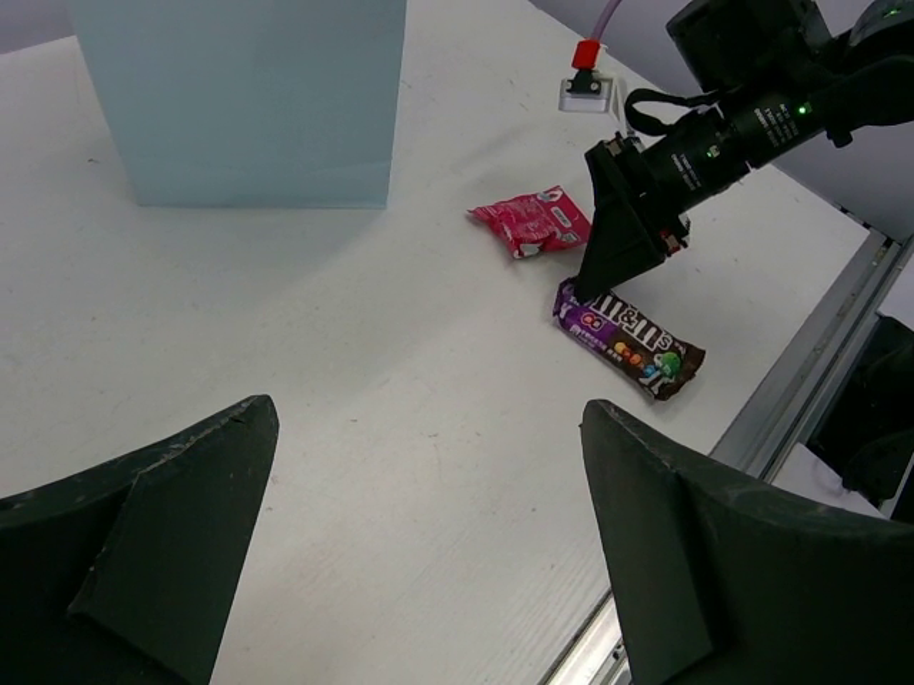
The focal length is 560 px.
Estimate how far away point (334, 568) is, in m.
0.35
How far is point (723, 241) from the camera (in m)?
0.57
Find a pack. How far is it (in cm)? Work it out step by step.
Location: (636, 336)
Opposite edges: (556, 298), (688, 380)
Apparent span = sqrt((688 - 556)^2 + (380 - 298)^2) = 155 px
True span ≈ 12.3 cm
Depth = focal length * true span / apparent span = 560 * 12.3 / 155 = 44.4 cm
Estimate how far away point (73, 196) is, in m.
0.45
